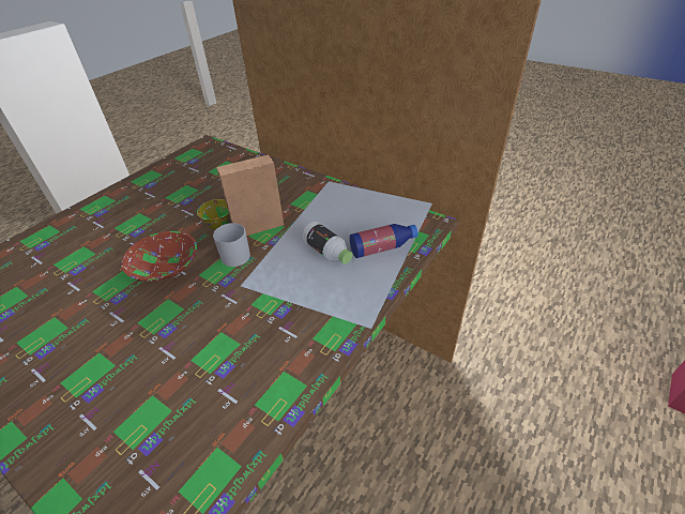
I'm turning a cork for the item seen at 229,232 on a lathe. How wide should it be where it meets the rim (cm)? 7
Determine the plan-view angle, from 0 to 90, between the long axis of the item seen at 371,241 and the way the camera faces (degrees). 73
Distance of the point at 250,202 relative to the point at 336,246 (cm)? 23
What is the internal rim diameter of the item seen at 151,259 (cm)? 15
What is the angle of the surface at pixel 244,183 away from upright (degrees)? 0
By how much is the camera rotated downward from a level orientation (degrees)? 42
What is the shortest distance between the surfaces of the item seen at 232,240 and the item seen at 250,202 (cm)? 3
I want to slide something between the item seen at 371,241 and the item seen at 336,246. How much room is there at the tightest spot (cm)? 1
